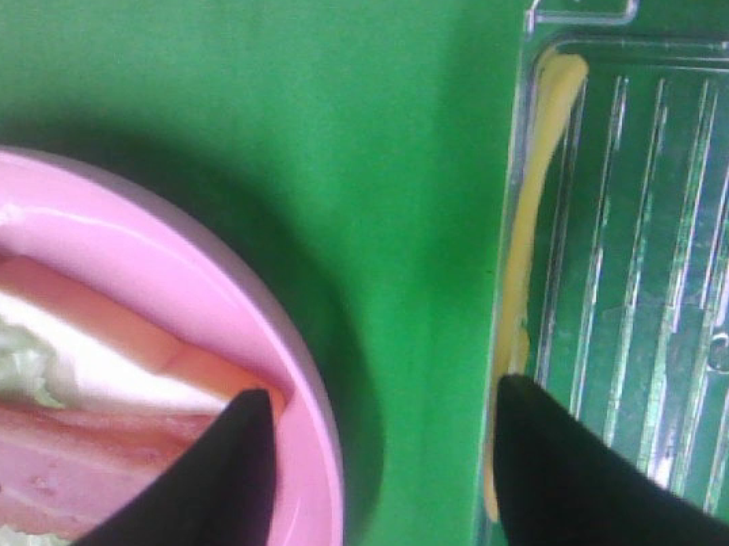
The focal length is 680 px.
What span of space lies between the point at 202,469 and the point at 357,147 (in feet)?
0.440

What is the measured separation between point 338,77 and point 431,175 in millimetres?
40

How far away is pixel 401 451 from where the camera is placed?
232 mm

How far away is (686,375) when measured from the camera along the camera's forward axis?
20.7cm

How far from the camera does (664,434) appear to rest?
213 mm

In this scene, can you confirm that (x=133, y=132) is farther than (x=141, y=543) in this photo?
Yes

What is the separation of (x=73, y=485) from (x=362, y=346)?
0.100 metres

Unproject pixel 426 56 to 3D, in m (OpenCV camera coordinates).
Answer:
(0.018, -0.063, 0.195)

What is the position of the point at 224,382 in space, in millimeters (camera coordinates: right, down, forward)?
(-44, 34, 215)

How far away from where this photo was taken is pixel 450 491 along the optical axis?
233 mm

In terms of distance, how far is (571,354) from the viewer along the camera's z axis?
0.212m

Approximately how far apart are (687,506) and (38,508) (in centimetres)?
20.7

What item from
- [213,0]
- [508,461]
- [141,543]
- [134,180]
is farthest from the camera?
[134,180]

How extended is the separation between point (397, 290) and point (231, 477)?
0.429 ft

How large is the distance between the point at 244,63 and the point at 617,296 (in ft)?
0.436

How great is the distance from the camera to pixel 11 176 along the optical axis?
215 mm

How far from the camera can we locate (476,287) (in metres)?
0.211

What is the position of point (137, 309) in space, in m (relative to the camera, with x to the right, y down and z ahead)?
(-0.075, 0.012, 0.225)

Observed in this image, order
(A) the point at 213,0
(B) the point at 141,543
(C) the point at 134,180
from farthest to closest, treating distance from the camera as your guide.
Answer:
(C) the point at 134,180 > (A) the point at 213,0 > (B) the point at 141,543

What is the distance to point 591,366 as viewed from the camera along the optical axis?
0.211 meters

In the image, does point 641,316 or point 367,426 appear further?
point 367,426

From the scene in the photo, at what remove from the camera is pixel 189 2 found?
20.3 centimetres
